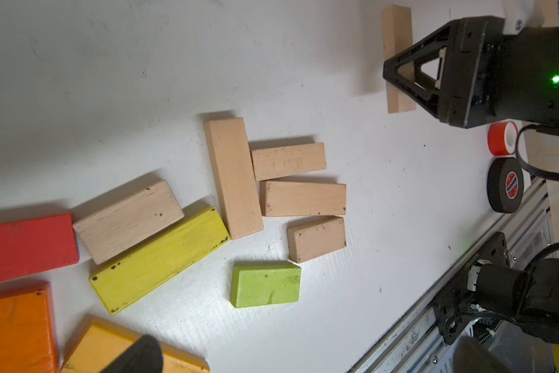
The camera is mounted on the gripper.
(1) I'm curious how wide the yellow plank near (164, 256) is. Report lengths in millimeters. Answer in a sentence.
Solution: To grasp the yellow plank near (164, 256), the gripper must open about 30 mm.
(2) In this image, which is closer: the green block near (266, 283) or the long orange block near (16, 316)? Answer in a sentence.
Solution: Of the green block near (266, 283) and the long orange block near (16, 316), nearest the camera position is the long orange block.
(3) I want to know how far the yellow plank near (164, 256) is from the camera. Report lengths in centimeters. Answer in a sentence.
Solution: The yellow plank near (164, 256) is at a depth of 20.8 cm.
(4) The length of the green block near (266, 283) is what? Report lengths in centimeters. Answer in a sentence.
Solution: Tip to tip, the green block near (266, 283) measures about 6.0 cm.
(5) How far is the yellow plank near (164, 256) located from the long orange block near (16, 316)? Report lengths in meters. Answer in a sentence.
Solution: distance from the yellow plank near (164, 256) to the long orange block near (16, 316) is roughly 0.079 m
